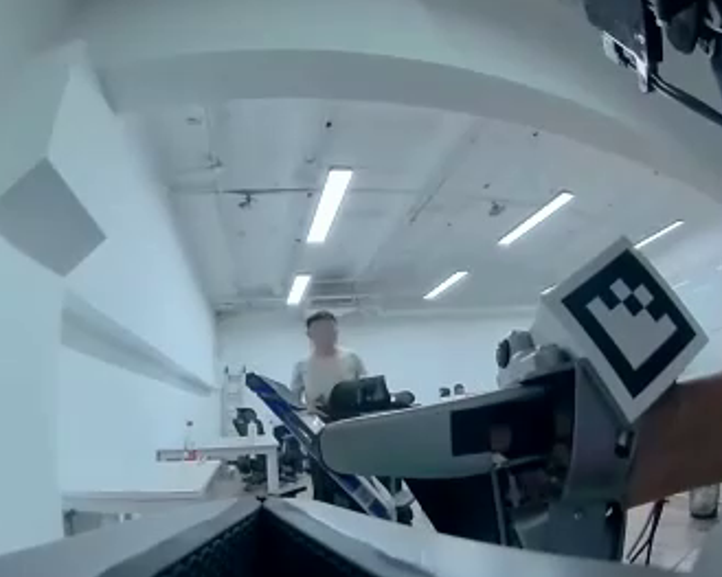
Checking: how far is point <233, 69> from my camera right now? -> ~100.7 cm
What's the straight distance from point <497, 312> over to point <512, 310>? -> ~29.5 cm
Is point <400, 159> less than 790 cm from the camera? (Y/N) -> Y
